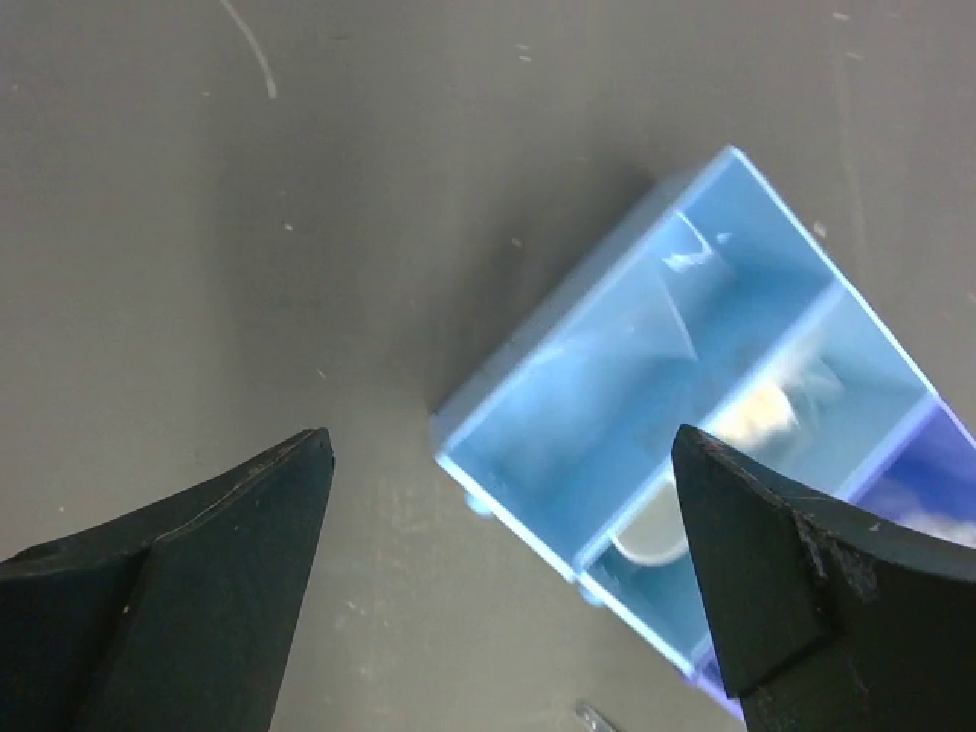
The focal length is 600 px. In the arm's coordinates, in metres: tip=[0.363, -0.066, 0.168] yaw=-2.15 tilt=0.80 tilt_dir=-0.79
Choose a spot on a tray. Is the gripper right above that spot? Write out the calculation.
Tray: at (610, 412)
Spot straight below the gripper: (439, 378)
Offset right in the image ≈ 0.088 m
Offset up in the image ≈ -0.020 m
Image right, in the arm's axes = (cos(yaw), sin(yaw)) = (cos(-2.15), sin(-2.15)) = (-0.547, -0.837)
Image up, in the arm's axes = (-sin(yaw), cos(yaw)) = (0.837, -0.547)
Move = offset right · image right + offset up · image up = 0.088 · (-0.547, -0.837) + (-0.020) · (0.837, -0.547) = (-0.065, -0.063) m
Target = tip + move = (0.363, -0.066) + (-0.065, -0.063) = (0.298, -0.129) m
Distance to move = √((-0.065)² + (-0.063)²) = 0.091 m
Lined up (within 0.02 m)? 0.091 ≥ 0.02, so no
